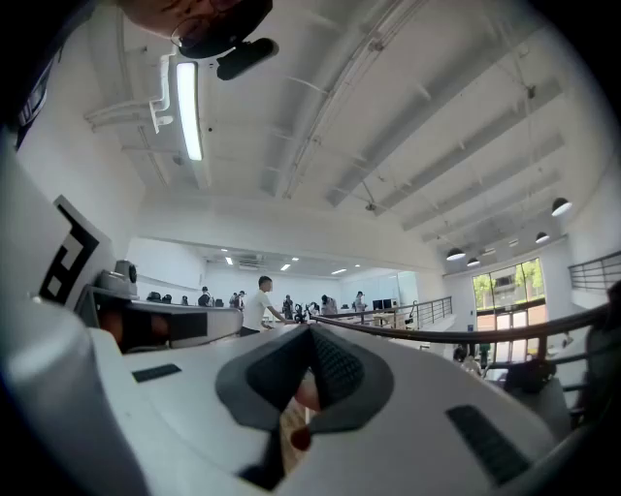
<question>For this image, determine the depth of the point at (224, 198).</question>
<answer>About 8.1 feet</answer>
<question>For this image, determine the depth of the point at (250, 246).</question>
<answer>About 8.0 feet</answer>
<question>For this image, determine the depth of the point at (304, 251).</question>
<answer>About 9.4 feet</answer>
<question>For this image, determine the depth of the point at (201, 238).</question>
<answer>About 6.9 feet</answer>
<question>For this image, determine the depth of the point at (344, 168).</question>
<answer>About 8.2 feet</answer>
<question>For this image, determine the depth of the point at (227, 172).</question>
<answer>About 7.5 feet</answer>
